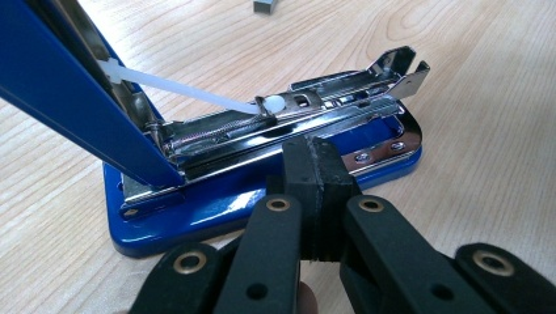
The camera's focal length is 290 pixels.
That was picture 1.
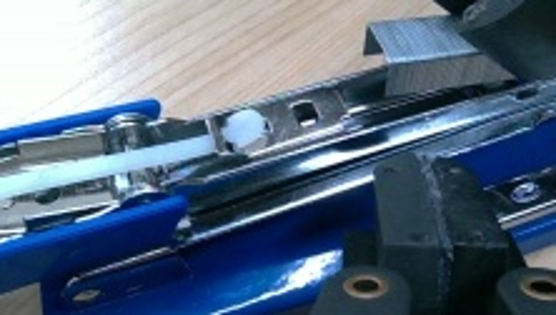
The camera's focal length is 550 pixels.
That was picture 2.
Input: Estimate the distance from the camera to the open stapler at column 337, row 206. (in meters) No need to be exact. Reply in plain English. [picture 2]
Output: Around 0.11 meters.
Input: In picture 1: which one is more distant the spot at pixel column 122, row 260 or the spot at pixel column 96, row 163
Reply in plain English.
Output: The spot at pixel column 96, row 163 is the farther one.
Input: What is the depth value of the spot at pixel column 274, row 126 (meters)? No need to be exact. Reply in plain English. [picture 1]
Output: Approximately 0.11 meters.
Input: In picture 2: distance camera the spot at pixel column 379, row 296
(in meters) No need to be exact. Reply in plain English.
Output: Somewhere near 0.05 meters.
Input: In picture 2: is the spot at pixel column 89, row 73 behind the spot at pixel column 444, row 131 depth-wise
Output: Yes
